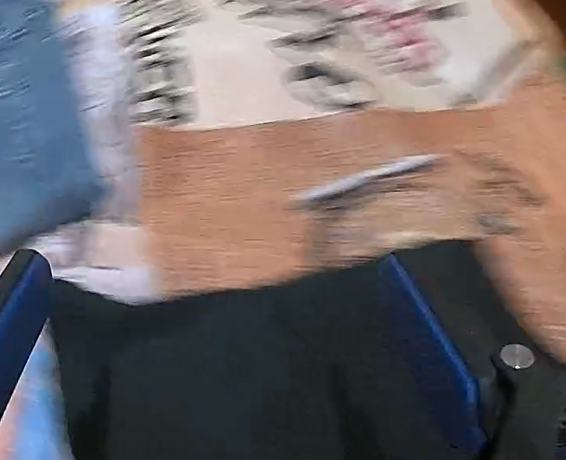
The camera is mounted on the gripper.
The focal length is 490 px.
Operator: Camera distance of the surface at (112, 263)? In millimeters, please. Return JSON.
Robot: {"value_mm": 259}
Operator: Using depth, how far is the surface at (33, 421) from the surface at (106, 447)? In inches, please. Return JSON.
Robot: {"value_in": 2.1}
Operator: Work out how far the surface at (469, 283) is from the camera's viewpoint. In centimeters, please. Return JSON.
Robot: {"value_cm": 26.6}
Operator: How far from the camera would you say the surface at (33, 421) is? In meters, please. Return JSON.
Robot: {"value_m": 0.223}
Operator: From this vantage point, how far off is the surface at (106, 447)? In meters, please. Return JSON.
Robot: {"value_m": 0.202}
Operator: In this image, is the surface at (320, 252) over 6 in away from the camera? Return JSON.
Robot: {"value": true}
